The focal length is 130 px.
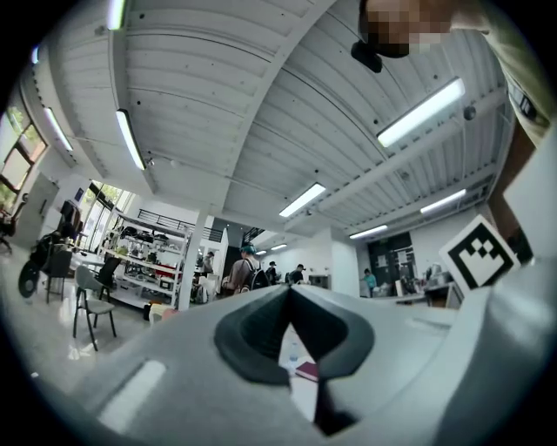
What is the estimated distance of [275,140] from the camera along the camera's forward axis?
1.561 metres

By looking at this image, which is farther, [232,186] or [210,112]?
[232,186]

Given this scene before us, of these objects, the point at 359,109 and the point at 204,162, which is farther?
the point at 204,162

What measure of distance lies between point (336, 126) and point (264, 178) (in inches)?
55.23

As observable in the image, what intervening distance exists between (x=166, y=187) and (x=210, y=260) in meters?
2.812

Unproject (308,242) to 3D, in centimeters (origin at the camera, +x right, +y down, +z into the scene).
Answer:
(86.7, 71.6, 441.8)

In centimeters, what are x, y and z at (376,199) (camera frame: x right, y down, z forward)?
(209.9, -49.3, 258.4)

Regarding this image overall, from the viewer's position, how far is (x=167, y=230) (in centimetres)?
223.5

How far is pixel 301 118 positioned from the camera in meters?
1.274

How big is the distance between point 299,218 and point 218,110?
283.1 centimetres

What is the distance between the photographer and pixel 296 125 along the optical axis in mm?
1360

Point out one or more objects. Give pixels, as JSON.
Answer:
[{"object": "red book", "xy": [306, 370]}]

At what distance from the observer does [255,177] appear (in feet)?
7.303

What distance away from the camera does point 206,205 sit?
312.5cm

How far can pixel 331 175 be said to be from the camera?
207.9cm

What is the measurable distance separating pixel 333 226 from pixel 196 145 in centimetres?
397.1

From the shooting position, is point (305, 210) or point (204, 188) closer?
point (204, 188)

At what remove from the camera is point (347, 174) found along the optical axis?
202.1 centimetres
